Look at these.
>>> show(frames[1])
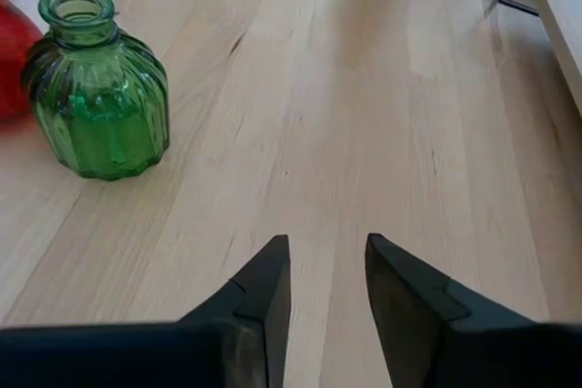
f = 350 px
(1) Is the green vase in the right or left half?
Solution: left
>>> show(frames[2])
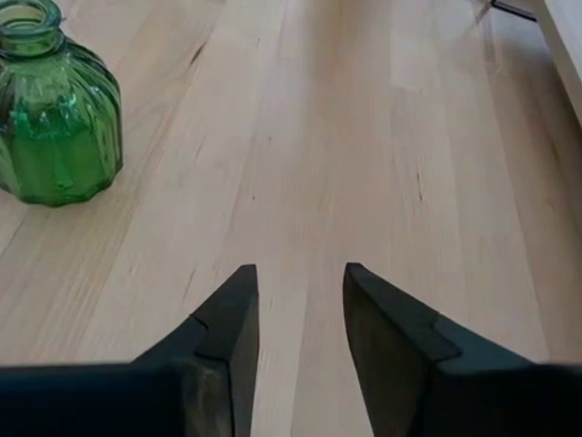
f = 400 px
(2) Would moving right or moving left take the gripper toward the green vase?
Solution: left
